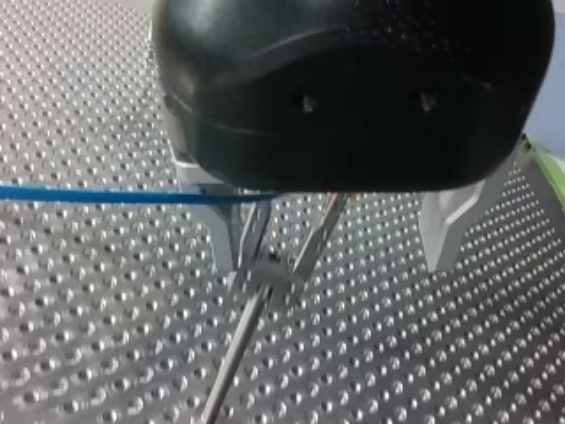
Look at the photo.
Input: If you stretched a string from the point at column 489, row 280 straight to the clip near column 265, row 274, how long would it be? I need it in centimetres. No need to be exact.
Output: 35 centimeters
Input: Hey, which is nearer the camera, the point at column 486, row 232 or the clip near column 265, row 274?
Output: The clip near column 265, row 274
Input: Using depth, how far is the point at column 242, row 380 from the point at column 408, row 315? I need it in centimetres. No need to be exact.
Output: 16 centimeters
Input: Estimate the camera's range to the point at column 265, row 366. I need it in centimetres. No need to be exact.
Output: 34 centimeters
Input: Which is the more faraway one, the point at column 489, row 280 or the point at column 408, row 315?
Output: The point at column 489, row 280
Input: How far does the camera sit from the point at column 269, row 373? I need it in centimetres. No need to be exact.
Output: 33 centimeters
Input: Depth reading at the point at column 242, row 380? I need it in centimetres. No need to be exact.
Output: 32 centimeters
Input: Calculate the distance from the point at column 87, row 338 to the point at column 265, row 366. I need it in centimetres. No need to be exact.
Output: 11 centimeters
